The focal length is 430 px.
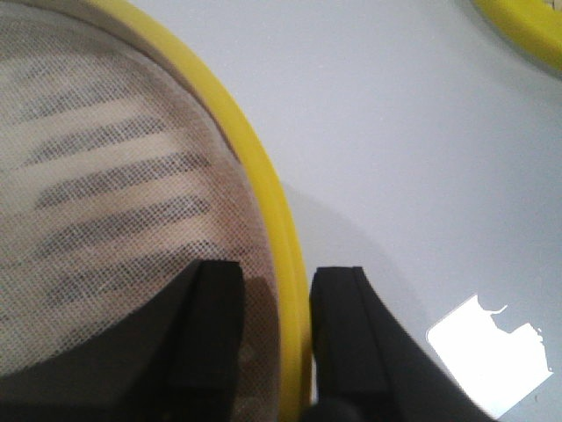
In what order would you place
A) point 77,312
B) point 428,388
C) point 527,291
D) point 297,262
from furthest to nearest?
point 527,291 > point 77,312 > point 297,262 > point 428,388

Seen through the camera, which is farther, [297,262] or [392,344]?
[297,262]

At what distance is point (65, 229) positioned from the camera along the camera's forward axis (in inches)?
5.51

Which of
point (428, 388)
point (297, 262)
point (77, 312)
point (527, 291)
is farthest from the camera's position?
point (527, 291)

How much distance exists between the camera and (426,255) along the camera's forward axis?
0.722ft

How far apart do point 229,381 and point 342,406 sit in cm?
2.0

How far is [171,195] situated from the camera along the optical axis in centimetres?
14.2

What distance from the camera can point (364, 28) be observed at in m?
0.249

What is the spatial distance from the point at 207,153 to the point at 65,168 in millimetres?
48

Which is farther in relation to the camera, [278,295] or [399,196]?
[399,196]

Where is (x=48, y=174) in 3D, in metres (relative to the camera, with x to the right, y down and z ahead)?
(-0.078, -0.006, 0.144)

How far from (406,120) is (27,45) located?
0.179 metres

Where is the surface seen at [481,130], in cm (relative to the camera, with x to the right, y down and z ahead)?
(10.8, -3.3, 23.4)

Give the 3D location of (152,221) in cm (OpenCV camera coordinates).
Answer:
(-4.2, 1.0, 14.0)

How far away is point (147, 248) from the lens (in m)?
0.138

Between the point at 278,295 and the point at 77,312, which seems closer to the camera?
the point at 278,295

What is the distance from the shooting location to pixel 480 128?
234 mm

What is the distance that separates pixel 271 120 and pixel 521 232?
14.2 centimetres

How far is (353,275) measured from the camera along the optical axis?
106 mm

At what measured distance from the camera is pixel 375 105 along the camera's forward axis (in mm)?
239

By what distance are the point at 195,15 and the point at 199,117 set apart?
0.450ft

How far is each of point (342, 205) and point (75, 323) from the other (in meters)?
0.138

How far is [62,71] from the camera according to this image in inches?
5.86
